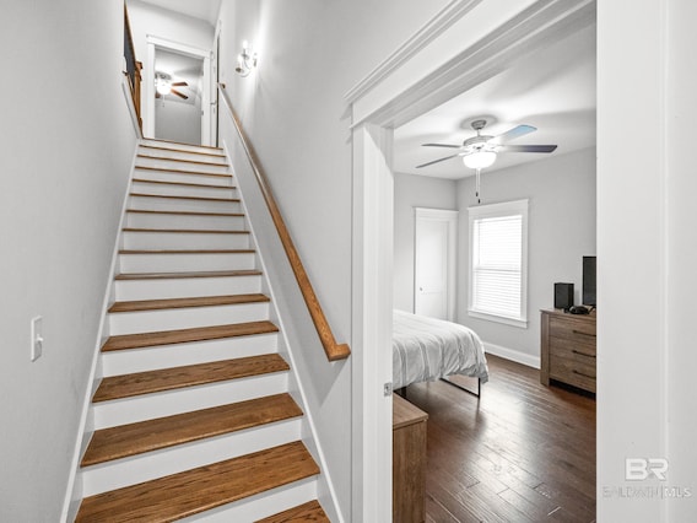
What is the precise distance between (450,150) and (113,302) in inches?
150

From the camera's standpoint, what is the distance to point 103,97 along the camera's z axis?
2027 mm

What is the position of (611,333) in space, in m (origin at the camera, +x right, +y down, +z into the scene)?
(0.46, 0.13, 0.61)

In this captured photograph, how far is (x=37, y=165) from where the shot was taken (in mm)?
1010

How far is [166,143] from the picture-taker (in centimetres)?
410

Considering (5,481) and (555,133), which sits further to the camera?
(555,133)

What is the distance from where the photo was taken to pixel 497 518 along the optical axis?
1926 millimetres

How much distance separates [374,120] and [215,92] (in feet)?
17.6

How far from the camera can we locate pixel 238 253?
8.92 feet

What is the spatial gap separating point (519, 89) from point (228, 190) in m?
2.82

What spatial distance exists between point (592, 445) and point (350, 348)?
99.8 inches

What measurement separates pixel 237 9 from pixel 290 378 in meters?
3.93

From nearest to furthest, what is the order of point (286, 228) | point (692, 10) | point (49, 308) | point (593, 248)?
1. point (692, 10)
2. point (49, 308)
3. point (286, 228)
4. point (593, 248)

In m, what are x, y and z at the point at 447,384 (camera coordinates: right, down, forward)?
(1.12, 1.42, 3.85)

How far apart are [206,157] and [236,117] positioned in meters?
1.13

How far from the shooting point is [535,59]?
7.09ft

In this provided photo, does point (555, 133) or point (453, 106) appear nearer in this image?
point (453, 106)

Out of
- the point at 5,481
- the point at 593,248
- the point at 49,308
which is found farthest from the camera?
the point at 593,248

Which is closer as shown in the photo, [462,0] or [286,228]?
[462,0]

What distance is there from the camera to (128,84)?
2.91 m

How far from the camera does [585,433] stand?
9.41 feet

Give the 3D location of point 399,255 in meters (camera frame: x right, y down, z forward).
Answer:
(0.78, -0.09, 5.22)

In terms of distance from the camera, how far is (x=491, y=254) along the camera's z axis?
5247mm
